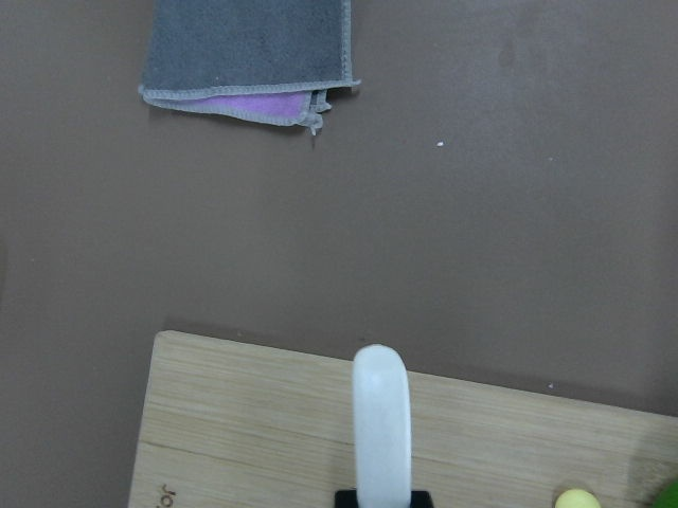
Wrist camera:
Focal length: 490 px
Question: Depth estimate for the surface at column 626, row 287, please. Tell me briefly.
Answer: The camera sees the surface at column 626, row 287 at a depth of 26.8 centimeters.

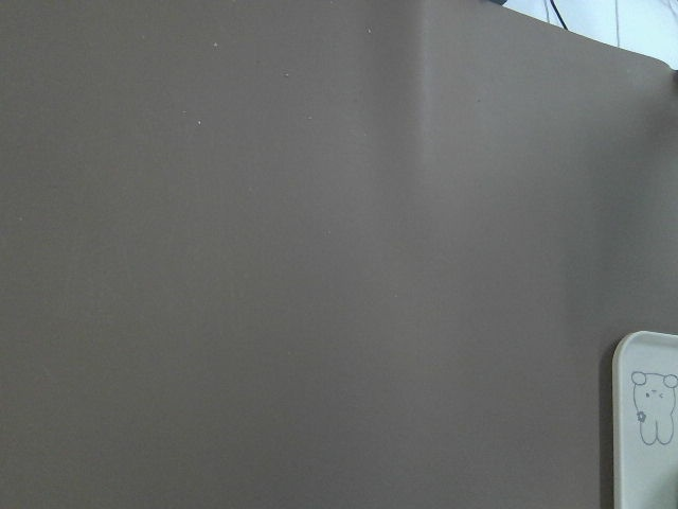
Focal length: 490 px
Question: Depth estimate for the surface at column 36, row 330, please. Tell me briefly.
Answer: The camera sees the surface at column 36, row 330 at a depth of 29.0 centimeters.

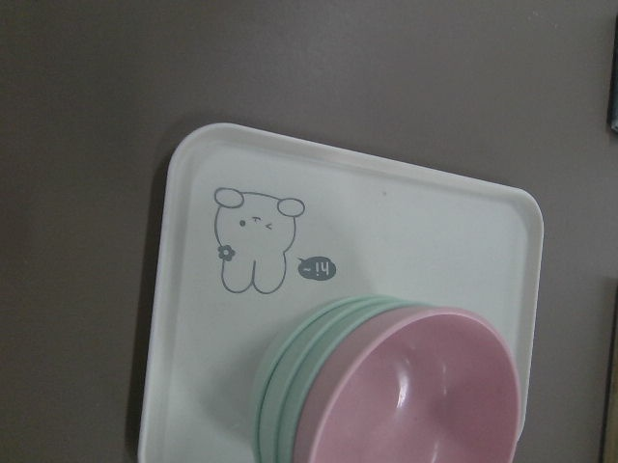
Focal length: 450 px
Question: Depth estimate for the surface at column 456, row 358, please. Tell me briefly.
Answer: The camera sees the surface at column 456, row 358 at a depth of 26.1 centimeters.

